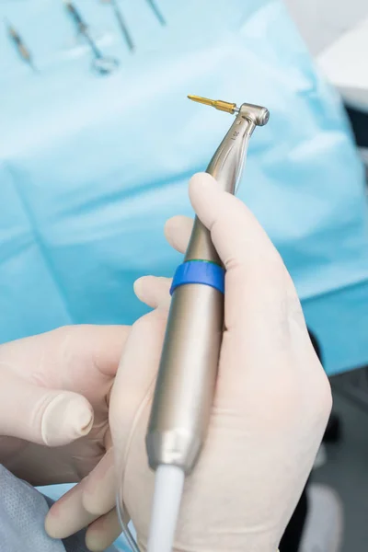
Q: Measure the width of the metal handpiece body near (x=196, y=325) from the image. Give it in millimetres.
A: 21
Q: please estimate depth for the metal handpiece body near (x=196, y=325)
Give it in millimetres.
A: 299
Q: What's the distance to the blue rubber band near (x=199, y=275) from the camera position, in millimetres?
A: 314
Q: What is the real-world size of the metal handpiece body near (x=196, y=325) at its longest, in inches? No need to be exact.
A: 6
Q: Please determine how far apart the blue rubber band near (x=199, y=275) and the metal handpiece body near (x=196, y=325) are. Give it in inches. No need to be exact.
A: 1
